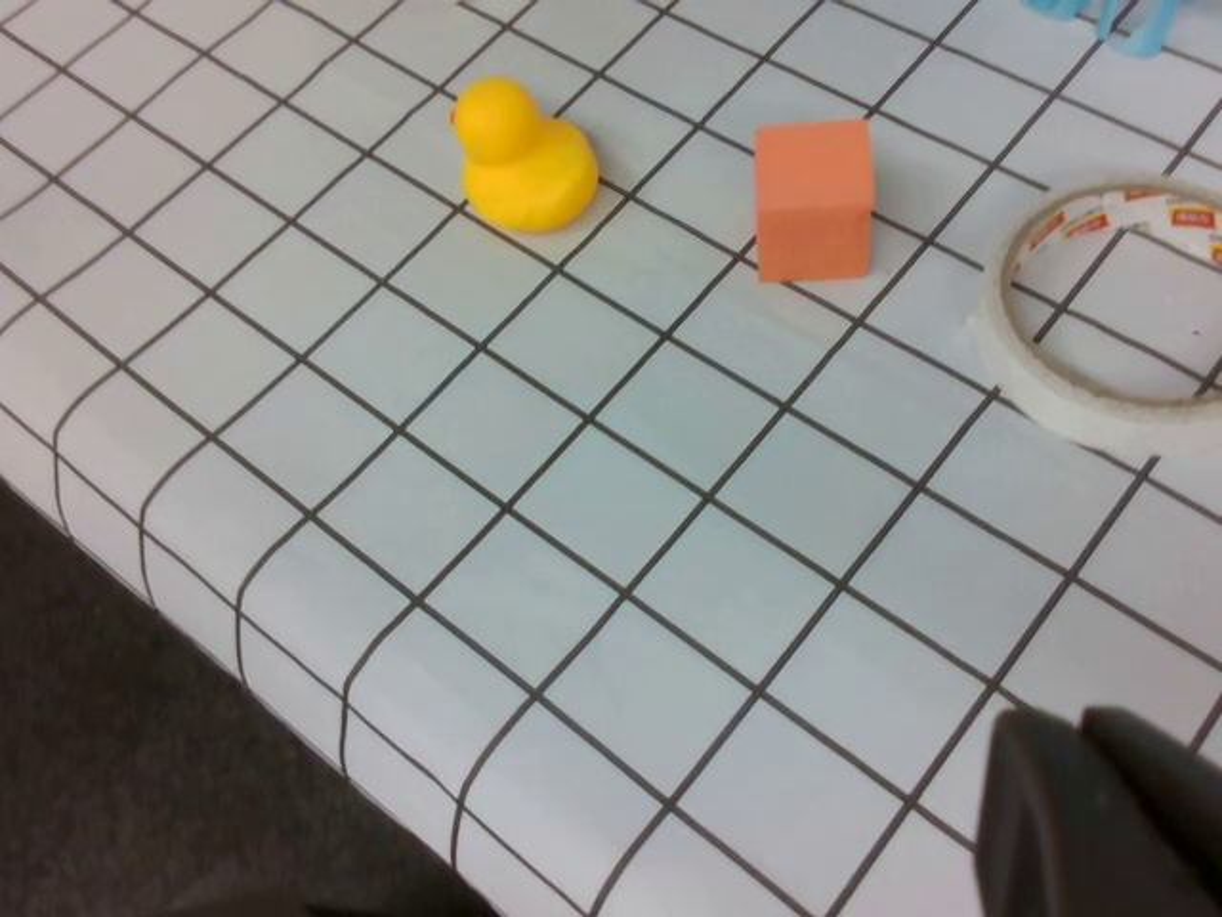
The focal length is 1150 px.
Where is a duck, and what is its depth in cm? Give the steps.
Location: (531, 163)
Opposite edges: (453, 114), (582, 212)
Size in the image = sqrt((582 - 453)**2 + (212 - 114)**2) = 162 px
True size ~ 5.4 cm
Distance from the camera = focal length * true size / size in the image = 1150 * 5.4 / 162 = 38.3 cm
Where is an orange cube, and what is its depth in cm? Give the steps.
Location: (812, 167)
Opposite edges: (813, 123), (817, 280)
Size in the image = sqrt((817 - 813)**2 + (280 - 123)**2) = 157 px
True size ~ 4.9 cm
Distance from the camera = focal length * true size / size in the image = 1150 * 4.9 / 157 = 35.9 cm
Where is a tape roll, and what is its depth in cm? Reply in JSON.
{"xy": [1173, 211], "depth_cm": 36.9}
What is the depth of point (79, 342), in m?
0.41
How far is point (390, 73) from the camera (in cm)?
45.8
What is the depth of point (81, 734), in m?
1.22
